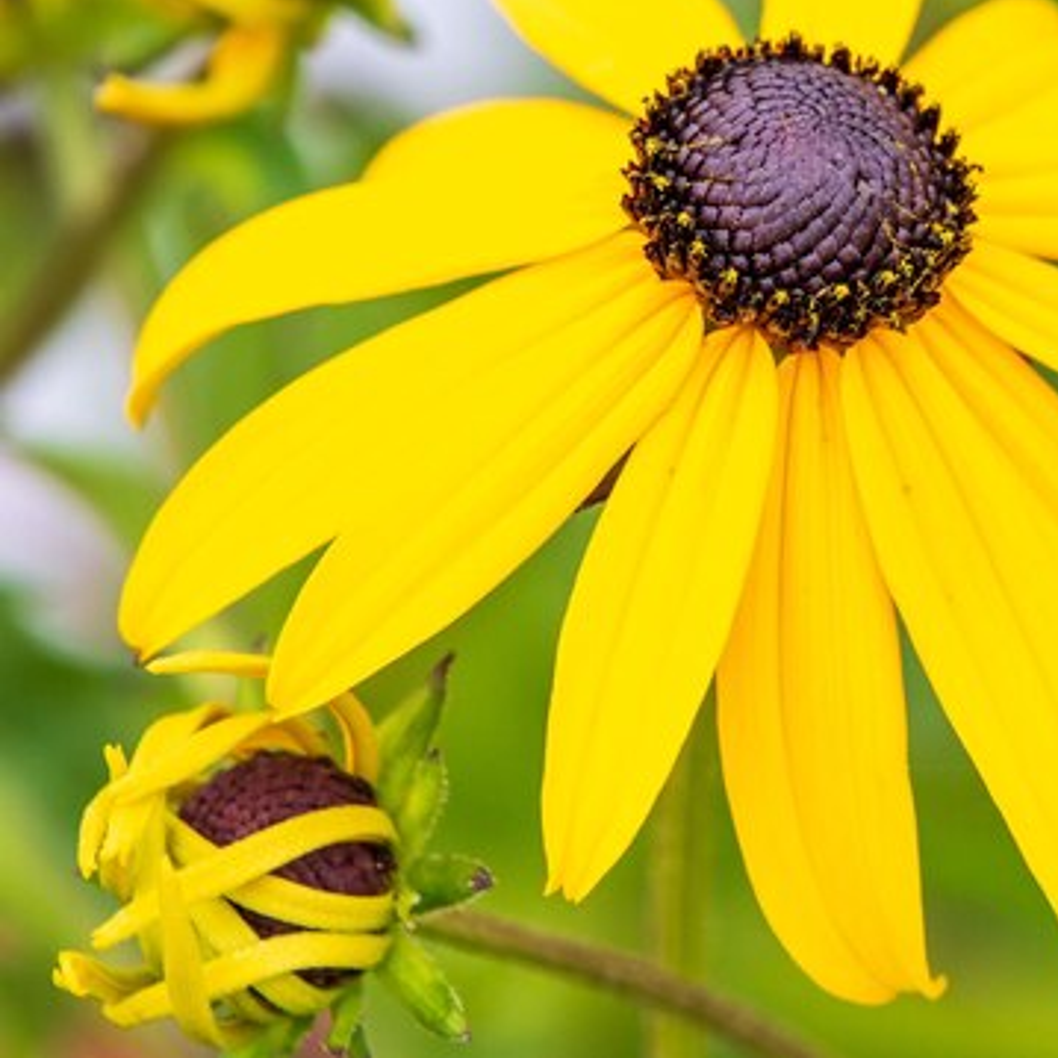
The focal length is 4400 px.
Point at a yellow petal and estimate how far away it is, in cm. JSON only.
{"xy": [1003, 646], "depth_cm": 22.0}
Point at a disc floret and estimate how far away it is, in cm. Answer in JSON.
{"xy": [800, 193], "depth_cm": 22.6}
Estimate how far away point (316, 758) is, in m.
0.224
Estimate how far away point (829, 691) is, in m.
0.219
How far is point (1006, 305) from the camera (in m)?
0.232
